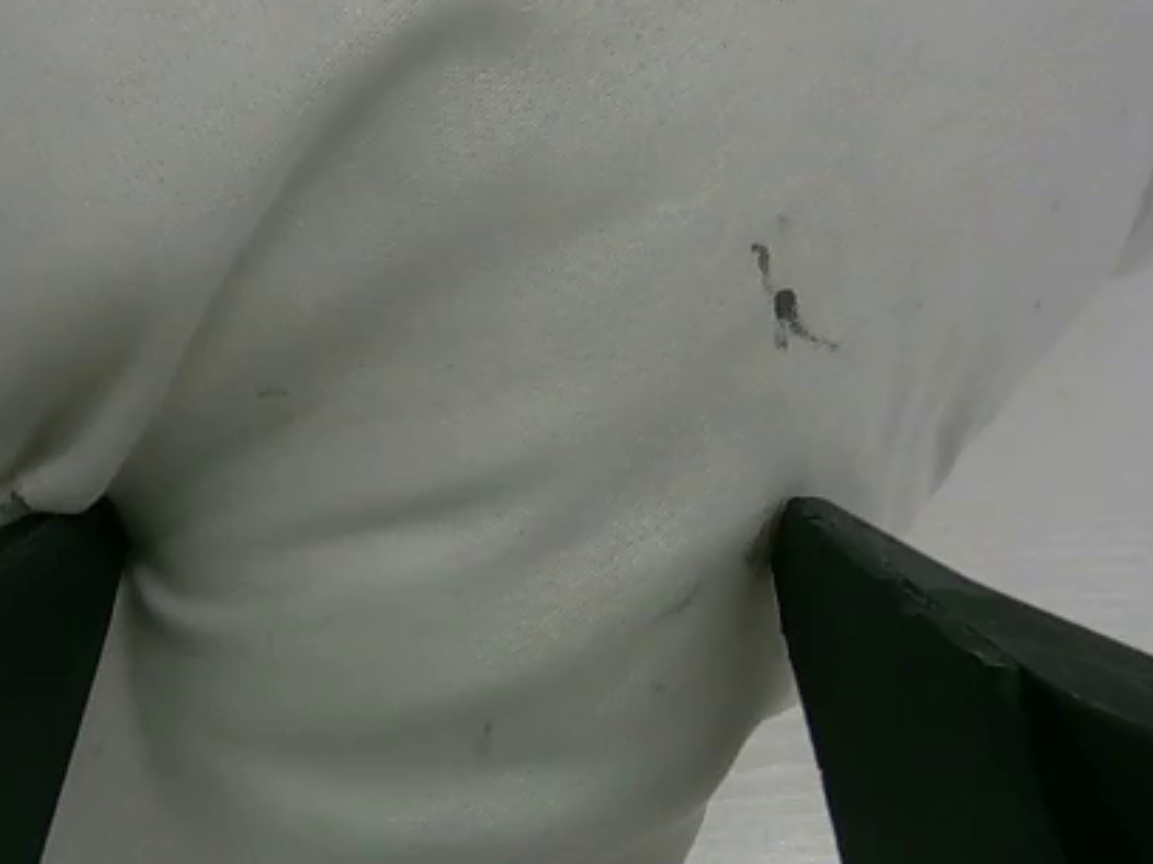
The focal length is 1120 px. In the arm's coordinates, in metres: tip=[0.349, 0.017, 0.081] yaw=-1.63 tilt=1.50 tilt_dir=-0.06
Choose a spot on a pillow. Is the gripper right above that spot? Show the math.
Pillow: pixel (447, 159)
Going straight down, the gripper lands at: (440, 519)
Error right in the image ≈ 0.001 m
Error up in the image ≈ 0.011 m
Image right, in the arm's axes = (cos(yaw), sin(yaw)) = (cos(-1.63), sin(-1.63)) = (-0.059, -0.998)
Image up, in the arm's axes = (-sin(yaw), cos(yaw)) = (0.998, -0.059)
Move = error right * image right + error up * image up = 0.001 * (-0.059, -0.998) + 0.011 * (0.998, -0.059) = (0.011, -0.002) m
Target = tip + move = (0.349, 0.017) + (0.011, -0.002) = (0.360, 0.015) m
Length of the move = sqrt(0.011^2 + (-0.002)^2) = 0.011 m
Lined up (within 0.02 m)? 0.011 < 0.02, so yes
